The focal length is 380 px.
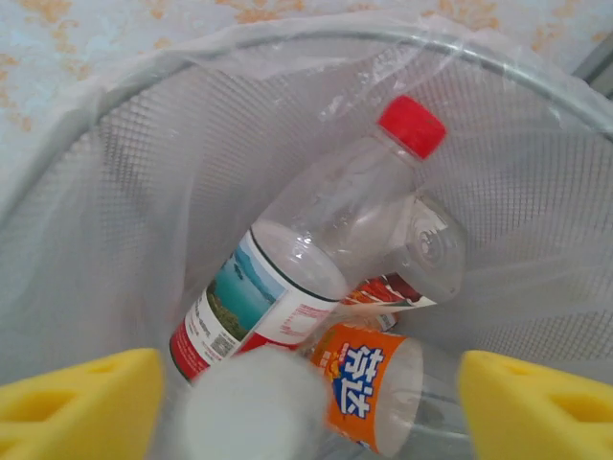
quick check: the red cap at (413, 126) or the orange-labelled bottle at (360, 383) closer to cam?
The red cap is in front.
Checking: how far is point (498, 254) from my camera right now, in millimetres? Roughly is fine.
Roughly 248 mm from the viewpoint.
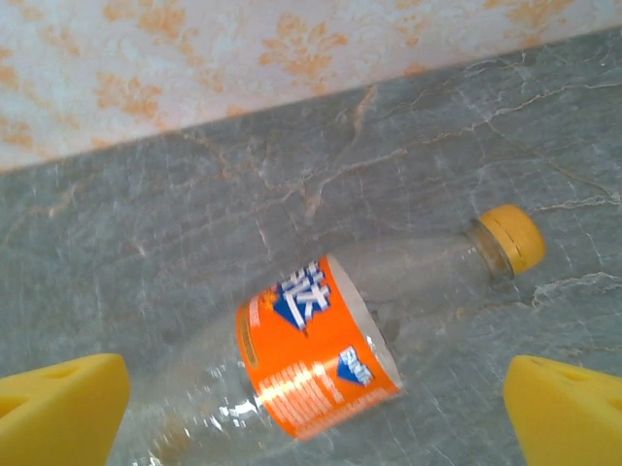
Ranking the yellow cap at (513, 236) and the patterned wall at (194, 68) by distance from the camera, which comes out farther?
It's the patterned wall.
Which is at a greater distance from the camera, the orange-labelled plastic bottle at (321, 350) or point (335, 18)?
It's point (335, 18).
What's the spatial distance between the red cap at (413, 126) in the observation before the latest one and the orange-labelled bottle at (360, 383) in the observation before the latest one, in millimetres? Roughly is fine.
That's roughly 144 mm.
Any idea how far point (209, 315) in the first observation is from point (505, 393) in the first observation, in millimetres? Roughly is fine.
Looks like 169 mm.
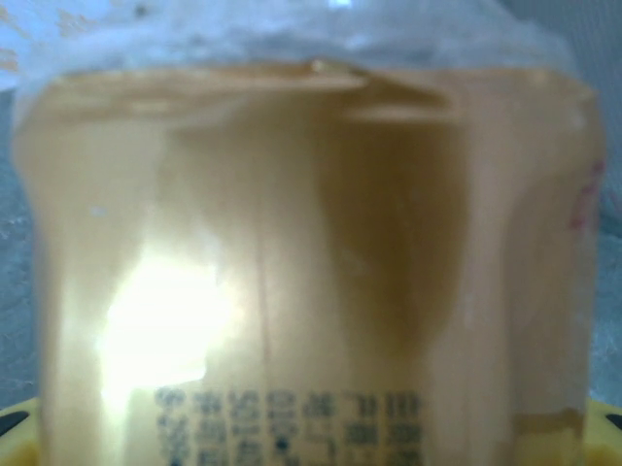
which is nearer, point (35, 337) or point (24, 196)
Looks like point (35, 337).
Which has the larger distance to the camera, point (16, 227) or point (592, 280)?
Point (16, 227), I'd say.
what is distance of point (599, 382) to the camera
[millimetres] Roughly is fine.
Close to 225 mm.
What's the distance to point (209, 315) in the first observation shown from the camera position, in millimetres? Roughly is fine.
Close to 212 mm.
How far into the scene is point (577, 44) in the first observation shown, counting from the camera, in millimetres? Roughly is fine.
288 mm.
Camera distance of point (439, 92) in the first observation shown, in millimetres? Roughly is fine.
The depth is 187 mm.
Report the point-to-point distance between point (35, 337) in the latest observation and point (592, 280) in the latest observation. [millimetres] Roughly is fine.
Looks like 482 mm.
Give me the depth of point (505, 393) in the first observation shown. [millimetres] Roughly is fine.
Somewhere near 75 mm.
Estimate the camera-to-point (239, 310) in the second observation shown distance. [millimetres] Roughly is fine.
Depth: 175 mm.
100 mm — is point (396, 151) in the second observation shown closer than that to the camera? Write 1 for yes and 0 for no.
0
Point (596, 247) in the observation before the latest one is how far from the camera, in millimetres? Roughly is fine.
Approximately 188 mm.
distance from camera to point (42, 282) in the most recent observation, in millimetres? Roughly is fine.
Depth: 397 mm.
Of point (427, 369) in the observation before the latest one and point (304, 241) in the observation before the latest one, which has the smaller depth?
Point (427, 369) in the observation before the latest one is closer to the camera.
